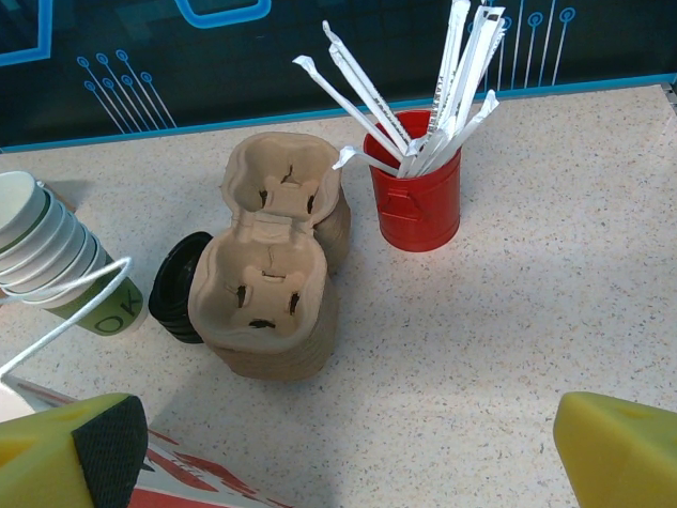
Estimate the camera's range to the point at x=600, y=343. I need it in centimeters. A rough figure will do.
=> 36
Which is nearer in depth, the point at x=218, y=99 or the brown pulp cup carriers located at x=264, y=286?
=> brown pulp cup carriers located at x=264, y=286
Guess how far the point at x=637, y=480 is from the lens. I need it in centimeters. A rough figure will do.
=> 7
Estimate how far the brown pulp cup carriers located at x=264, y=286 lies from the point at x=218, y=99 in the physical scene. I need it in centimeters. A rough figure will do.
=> 44
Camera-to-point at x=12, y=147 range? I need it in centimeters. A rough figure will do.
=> 83
